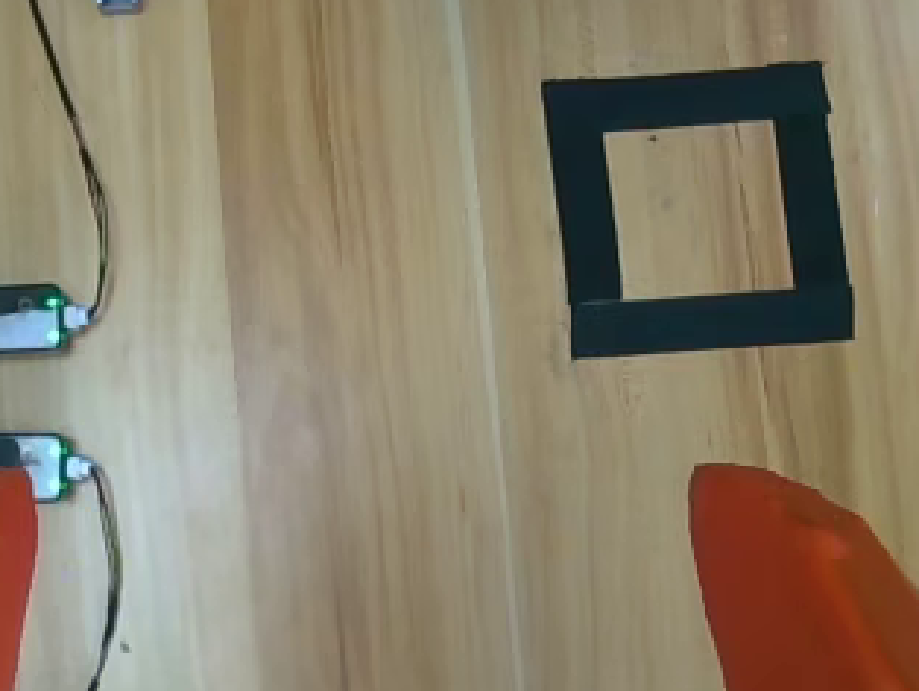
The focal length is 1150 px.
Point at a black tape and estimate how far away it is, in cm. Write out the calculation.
Position in the image: (782, 95)
Edge pixels: (688, 75), (709, 349)
Apparent size = sqrt((709 - 688)^2 + (349 - 75)^2) = 275 px
Real size: about 10.0 cm
Depth = focal length * real size / apparent size = 1150 * 10.0 / 275 = 41.8 cm
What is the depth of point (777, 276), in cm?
41.0
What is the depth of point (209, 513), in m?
0.403
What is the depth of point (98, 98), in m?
0.412
